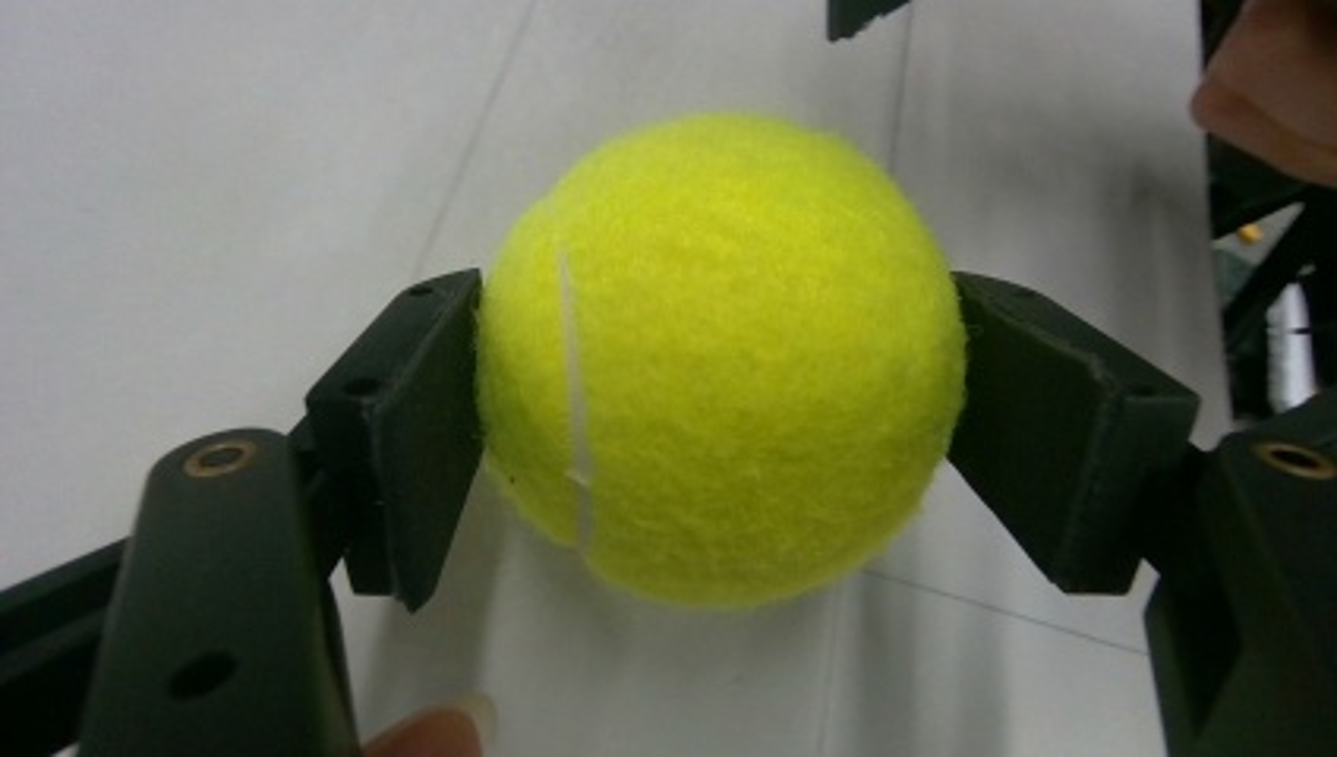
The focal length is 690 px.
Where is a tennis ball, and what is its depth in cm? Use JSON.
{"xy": [720, 339], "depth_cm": 7.0}
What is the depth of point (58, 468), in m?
0.099
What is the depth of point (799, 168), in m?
0.079
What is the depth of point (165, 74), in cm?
12.4
